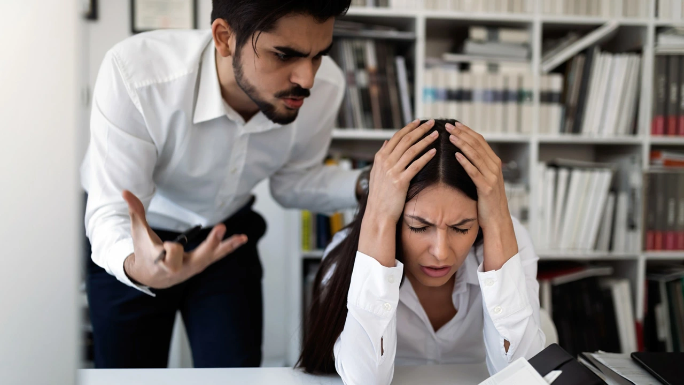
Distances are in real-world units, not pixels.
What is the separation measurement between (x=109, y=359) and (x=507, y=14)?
191 cm

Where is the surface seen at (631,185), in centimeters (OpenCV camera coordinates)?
(125, -3, 219)

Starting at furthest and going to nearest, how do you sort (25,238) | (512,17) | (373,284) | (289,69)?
(512,17), (289,69), (373,284), (25,238)

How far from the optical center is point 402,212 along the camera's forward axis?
100 cm

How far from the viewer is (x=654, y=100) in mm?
2162

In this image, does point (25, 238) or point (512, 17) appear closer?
point (25, 238)

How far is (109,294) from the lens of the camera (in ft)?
4.23

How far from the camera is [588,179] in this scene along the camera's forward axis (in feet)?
7.12

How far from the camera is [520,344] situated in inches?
35.9

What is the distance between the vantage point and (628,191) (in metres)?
2.21

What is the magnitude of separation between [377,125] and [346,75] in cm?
25

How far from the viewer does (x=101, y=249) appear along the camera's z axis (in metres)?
1.00

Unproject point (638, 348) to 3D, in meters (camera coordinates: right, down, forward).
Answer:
(1.31, 0.69, 2.24)

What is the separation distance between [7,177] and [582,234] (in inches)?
85.8

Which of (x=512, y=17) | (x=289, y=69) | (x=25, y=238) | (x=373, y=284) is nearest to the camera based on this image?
(x=25, y=238)

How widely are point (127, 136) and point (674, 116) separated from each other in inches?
86.0

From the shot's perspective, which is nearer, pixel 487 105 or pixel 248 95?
pixel 248 95

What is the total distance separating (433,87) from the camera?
83.5 inches

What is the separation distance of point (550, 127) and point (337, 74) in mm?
1140

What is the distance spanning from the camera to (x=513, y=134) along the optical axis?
2.16 m

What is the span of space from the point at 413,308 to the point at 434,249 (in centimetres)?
19

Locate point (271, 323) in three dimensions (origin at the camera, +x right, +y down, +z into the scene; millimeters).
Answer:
(-340, 635, 2451)

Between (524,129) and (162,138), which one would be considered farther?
(524,129)
